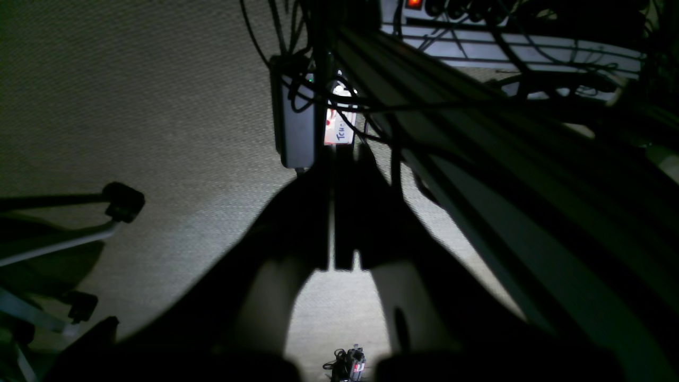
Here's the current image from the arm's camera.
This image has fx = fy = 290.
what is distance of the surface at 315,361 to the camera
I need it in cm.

125.4 centimetres

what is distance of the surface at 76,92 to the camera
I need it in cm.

53.1 centimetres

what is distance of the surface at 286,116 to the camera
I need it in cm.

58.2 centimetres

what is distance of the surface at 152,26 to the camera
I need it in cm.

49.7 centimetres

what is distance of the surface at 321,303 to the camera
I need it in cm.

101.9 centimetres

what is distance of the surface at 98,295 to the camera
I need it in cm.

81.9 centimetres

